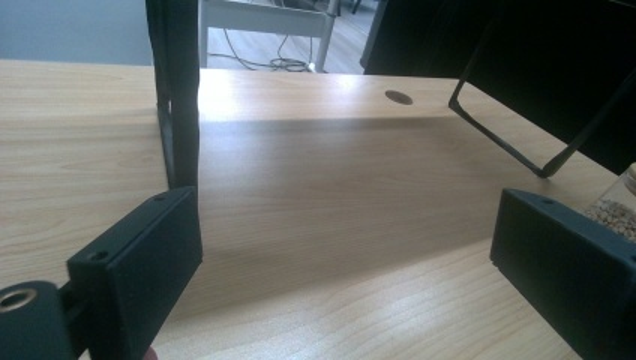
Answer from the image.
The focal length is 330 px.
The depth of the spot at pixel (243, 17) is 176.9 centimeters.
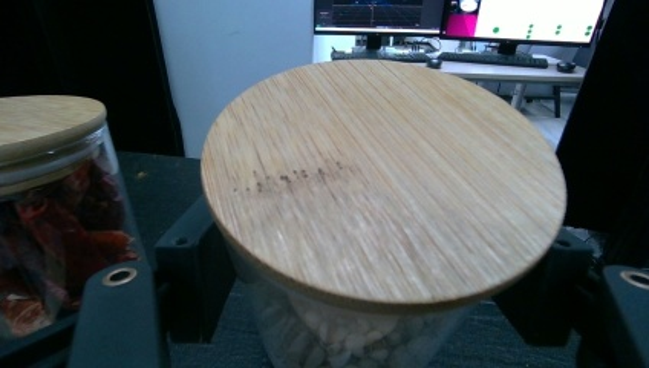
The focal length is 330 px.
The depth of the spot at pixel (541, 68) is 140.1 centimeters.
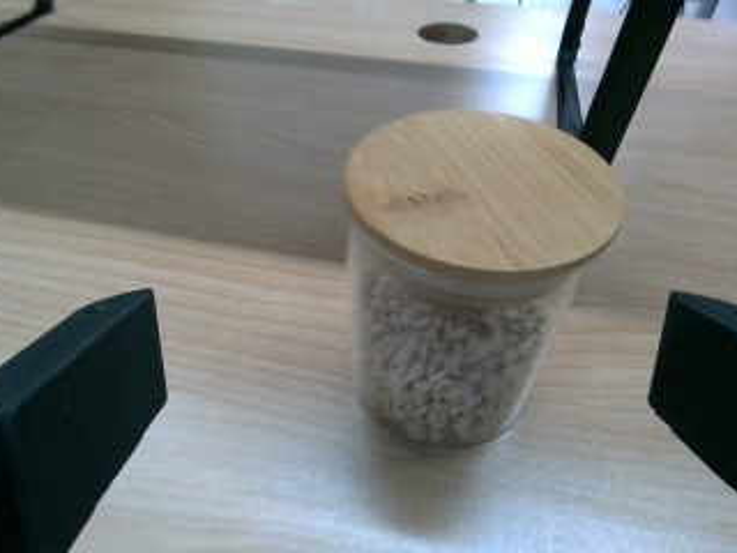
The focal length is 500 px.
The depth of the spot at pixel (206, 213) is 26.5 centimeters.
